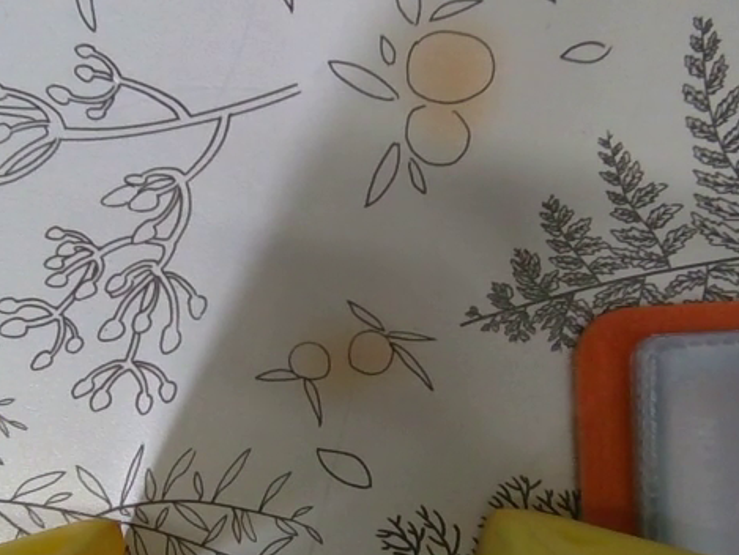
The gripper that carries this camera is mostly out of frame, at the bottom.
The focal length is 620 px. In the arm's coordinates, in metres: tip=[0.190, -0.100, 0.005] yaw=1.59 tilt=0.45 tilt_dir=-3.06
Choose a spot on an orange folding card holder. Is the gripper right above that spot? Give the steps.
Orange folding card holder: at (604, 353)
Going straight down, the gripper lands at: (311, 539)
Offset right in the picture: about 0.044 m
Offset up in the picture: about 0.028 m
Picture right, in the arm's axes = (cos(yaw), sin(yaw)) = (cos(1.59), sin(1.59)) = (-0.019, 1.000)
Picture up, in the arm's axes = (-sin(yaw), cos(yaw)) = (-1.000, -0.019)
Move = offset right * picture right + offset up * picture up = 0.044 * (-0.019, 1.000) + 0.028 * (-1.000, -0.019) = (-0.029, 0.043) m
Target = tip + move = (0.190, -0.100) + (-0.029, 0.043) = (0.161, -0.057) m
Distance to move = sqrt((-0.029)^2 + 0.043^2) = 0.052 m
Lined up (within 0.02 m)? 0.052 >= 0.02, so no
